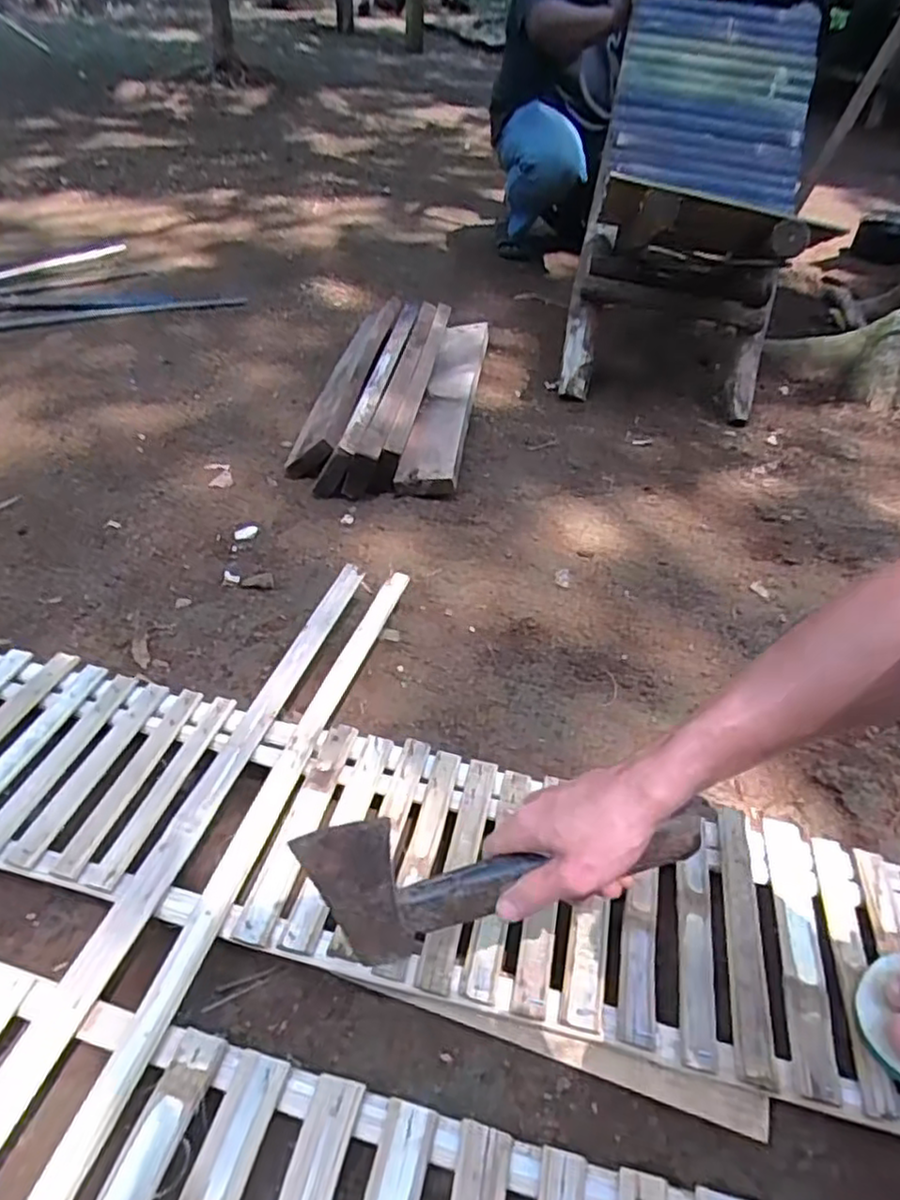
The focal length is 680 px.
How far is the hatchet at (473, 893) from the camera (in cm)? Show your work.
Endpoints: (319, 893), (712, 813)
Physical span: about 27.3 cm
Apparent span = sqrt((712 - 319)^2 + (893 - 813)^2) = 401 px
Depth = focal length * physical span / apparent span = 680 * 27.3 / 401 = 46.3 cm
